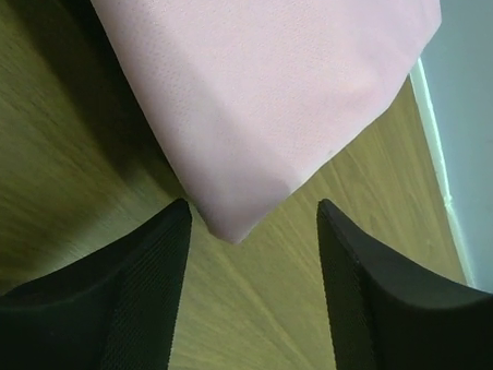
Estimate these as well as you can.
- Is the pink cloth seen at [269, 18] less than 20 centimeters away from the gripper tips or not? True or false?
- True
